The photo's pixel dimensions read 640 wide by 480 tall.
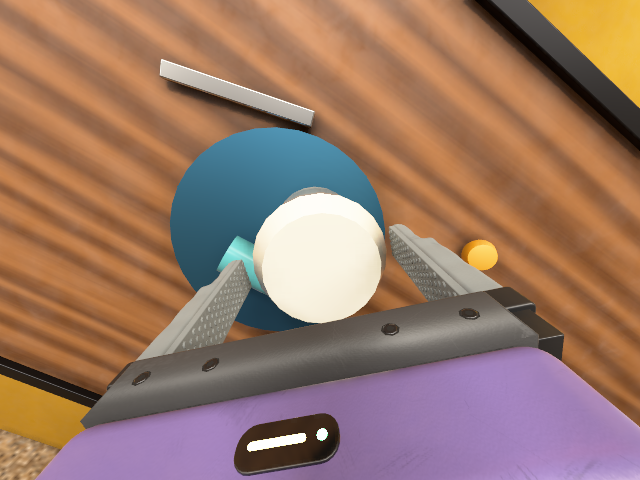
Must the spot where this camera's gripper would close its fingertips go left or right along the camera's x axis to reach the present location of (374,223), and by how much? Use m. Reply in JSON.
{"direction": "right", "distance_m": 0.040}

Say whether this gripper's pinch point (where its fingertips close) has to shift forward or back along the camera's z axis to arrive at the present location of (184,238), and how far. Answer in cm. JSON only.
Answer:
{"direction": "forward", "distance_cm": 11.0}

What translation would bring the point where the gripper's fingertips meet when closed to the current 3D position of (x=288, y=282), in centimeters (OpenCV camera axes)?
(-1.9, 1.5, -2.1)

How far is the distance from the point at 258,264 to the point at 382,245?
8.7cm

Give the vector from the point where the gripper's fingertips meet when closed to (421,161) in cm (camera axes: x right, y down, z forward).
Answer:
(12.7, -11.0, 11.8)

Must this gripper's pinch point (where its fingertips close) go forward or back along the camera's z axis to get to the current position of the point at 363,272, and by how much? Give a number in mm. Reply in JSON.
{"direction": "back", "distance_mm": 20}

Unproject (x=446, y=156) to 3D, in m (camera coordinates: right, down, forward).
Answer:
(0.156, -0.103, 0.301)

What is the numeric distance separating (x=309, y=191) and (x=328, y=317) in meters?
0.119

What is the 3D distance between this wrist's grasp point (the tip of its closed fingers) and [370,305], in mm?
217

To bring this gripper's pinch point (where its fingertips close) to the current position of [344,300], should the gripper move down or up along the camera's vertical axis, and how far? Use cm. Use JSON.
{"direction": "down", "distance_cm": 2.9}

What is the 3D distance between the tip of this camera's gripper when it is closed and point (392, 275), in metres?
0.202

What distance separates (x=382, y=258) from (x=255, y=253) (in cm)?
8.9

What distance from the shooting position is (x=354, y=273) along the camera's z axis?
0.542 feet

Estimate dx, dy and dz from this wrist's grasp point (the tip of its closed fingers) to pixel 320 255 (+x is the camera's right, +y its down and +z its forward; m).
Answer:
(0.002, -0.003, -0.025)

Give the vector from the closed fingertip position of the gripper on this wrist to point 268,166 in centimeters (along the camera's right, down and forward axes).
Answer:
(-5.4, -9.4, 8.3)

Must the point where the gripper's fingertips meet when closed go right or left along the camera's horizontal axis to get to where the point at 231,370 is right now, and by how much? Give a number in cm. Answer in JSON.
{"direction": "left", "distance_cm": 2.1}

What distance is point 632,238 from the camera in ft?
1.107

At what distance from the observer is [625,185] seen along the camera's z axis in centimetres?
31.4

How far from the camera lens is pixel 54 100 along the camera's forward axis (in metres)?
0.279

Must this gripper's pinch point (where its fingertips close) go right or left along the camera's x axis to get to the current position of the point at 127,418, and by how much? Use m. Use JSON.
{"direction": "left", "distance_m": 0.045}
